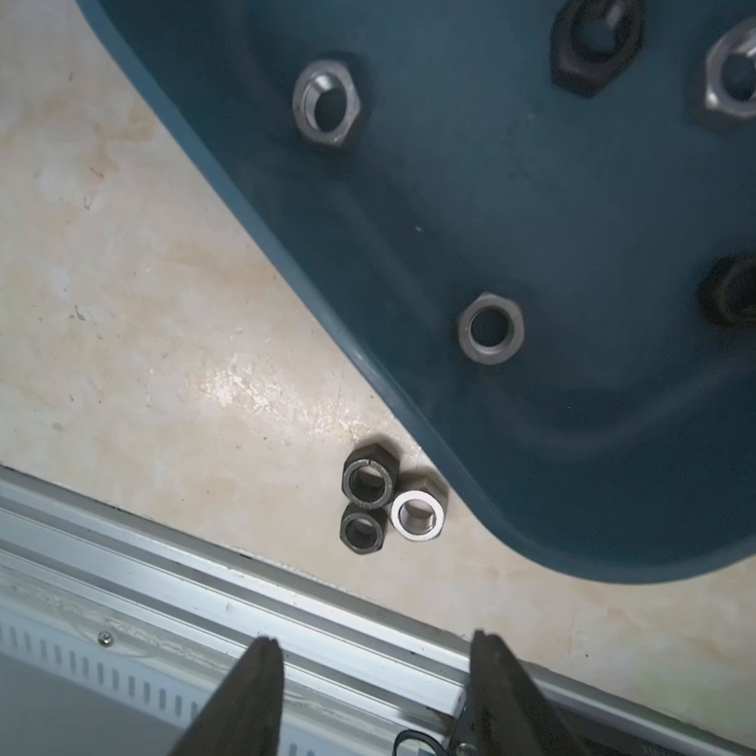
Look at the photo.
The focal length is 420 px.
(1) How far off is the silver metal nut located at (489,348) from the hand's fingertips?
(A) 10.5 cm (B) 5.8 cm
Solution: A
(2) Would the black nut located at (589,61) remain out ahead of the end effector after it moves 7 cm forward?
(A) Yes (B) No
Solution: A
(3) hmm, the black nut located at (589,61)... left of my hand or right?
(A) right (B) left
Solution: A
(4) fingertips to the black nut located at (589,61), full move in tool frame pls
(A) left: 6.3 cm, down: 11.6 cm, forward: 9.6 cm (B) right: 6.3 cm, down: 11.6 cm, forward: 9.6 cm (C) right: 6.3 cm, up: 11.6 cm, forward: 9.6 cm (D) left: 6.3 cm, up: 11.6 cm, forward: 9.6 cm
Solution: C
